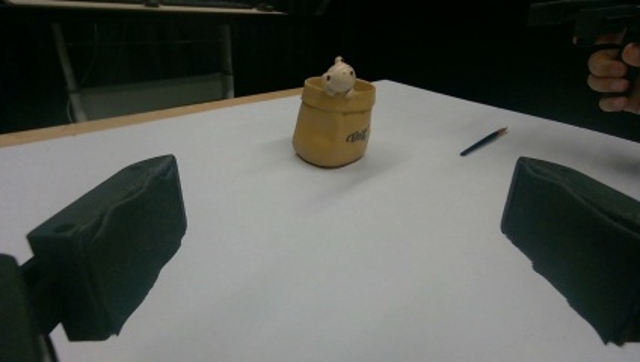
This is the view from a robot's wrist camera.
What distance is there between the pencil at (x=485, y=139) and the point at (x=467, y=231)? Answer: Roughly 23.2 cm
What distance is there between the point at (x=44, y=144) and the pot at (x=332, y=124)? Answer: Roughly 30.3 cm
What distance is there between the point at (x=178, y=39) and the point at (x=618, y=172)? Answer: Roughly 196.3 cm
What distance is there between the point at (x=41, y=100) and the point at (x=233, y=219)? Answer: Roughly 182.3 cm
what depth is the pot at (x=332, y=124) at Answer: Roughly 31.6 cm
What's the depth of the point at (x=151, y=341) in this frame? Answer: Roughly 16.0 cm
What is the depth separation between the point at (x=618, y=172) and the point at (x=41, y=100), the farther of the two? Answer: Roughly 113.4 cm
